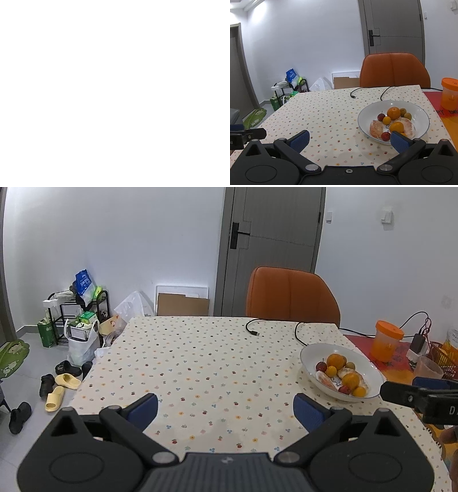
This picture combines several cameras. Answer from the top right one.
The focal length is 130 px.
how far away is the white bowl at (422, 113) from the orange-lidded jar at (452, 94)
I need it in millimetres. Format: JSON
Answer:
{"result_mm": 167}
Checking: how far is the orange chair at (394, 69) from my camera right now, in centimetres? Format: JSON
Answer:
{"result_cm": 76.9}
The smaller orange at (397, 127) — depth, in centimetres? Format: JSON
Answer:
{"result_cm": 29.2}
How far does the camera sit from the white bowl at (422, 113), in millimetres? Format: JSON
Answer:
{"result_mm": 324}
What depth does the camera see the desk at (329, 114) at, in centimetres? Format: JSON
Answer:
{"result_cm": 46.5}
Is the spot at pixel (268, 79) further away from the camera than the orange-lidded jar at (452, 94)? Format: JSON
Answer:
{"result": true}
